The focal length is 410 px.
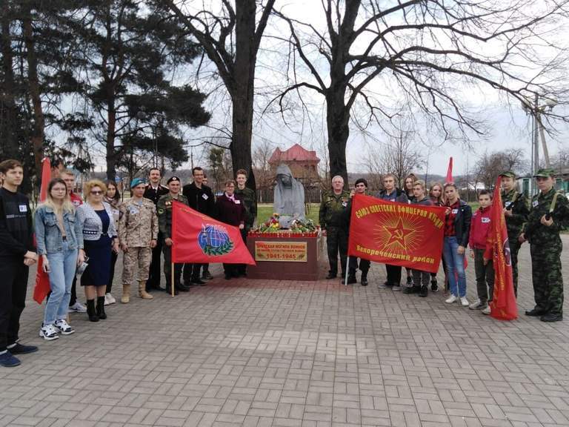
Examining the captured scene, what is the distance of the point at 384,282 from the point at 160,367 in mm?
5068

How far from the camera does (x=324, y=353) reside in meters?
4.34

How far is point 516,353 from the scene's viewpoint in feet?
14.1

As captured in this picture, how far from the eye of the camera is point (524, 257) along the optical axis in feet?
38.7

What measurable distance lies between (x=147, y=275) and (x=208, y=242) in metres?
1.19

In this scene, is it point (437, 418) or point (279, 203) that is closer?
point (437, 418)

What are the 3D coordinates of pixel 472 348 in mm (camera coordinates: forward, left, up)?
(4469, -2066, -1479)

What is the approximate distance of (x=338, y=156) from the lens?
1282 cm

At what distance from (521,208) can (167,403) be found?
5.39 meters

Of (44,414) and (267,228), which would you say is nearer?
(44,414)

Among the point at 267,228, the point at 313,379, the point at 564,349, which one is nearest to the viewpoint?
the point at 313,379

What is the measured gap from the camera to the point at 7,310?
13.5 feet

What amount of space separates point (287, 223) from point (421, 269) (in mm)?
3056

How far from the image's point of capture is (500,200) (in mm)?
5543

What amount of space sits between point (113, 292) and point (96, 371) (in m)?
3.65

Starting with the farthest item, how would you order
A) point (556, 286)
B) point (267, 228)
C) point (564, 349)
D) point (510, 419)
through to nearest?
1. point (267, 228)
2. point (556, 286)
3. point (564, 349)
4. point (510, 419)

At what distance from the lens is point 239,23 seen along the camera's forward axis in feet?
36.8

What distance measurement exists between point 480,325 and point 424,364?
5.52ft

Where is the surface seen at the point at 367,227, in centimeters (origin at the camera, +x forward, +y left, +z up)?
(743, -151, -25)

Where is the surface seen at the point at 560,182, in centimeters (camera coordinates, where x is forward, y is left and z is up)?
(3791, -2575, 287)

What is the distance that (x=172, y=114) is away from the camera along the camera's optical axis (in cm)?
1817

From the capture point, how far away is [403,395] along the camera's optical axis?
3.40 meters

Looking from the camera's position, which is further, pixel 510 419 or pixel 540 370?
pixel 540 370
